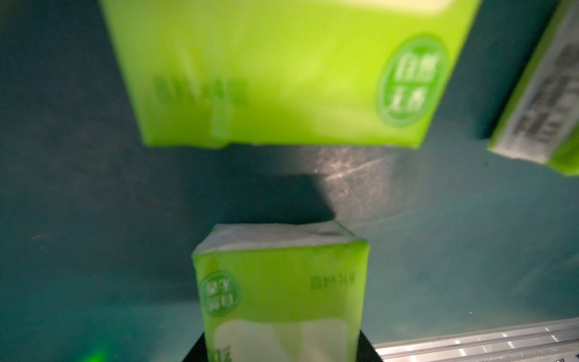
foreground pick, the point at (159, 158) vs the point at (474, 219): the point at (159, 158)
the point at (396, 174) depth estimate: 77 mm
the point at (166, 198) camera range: 70 mm
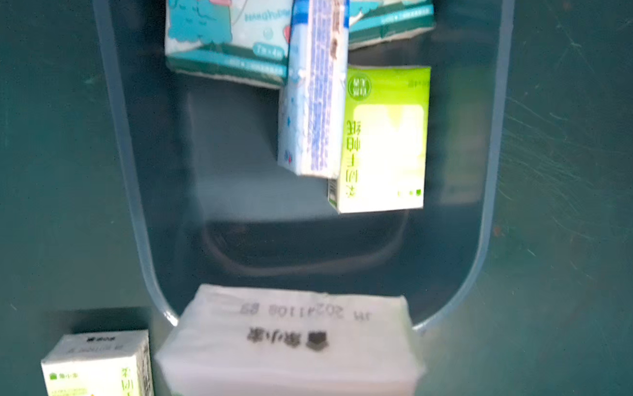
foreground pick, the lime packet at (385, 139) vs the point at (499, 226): the lime packet at (385, 139)
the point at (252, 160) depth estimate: 198 mm
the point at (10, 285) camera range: 196 mm
